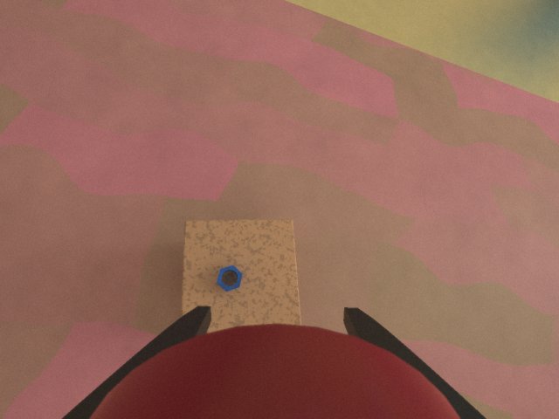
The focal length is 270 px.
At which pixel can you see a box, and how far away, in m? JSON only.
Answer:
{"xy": [257, 264], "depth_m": 0.165}

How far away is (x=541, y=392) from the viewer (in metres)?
0.248

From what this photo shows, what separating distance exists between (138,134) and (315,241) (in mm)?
186

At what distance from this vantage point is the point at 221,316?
153mm

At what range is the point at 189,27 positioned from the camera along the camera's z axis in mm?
294

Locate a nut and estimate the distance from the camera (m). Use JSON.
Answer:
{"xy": [235, 271], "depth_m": 0.155}

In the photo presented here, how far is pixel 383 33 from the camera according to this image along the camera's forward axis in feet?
4.446

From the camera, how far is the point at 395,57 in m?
0.344

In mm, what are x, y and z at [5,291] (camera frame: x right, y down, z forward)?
(-191, 58, 192)

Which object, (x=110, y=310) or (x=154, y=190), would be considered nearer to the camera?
(x=110, y=310)

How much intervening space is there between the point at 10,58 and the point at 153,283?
24.0 cm

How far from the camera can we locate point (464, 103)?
1.127ft

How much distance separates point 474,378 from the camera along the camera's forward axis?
23.9cm

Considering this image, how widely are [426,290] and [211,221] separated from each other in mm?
210

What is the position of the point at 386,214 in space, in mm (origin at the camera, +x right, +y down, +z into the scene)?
(106, 5, 272)

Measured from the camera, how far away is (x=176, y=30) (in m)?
0.290

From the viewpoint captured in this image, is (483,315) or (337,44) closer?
(483,315)

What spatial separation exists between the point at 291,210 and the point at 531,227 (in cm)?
27.3

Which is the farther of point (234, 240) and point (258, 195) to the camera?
point (258, 195)
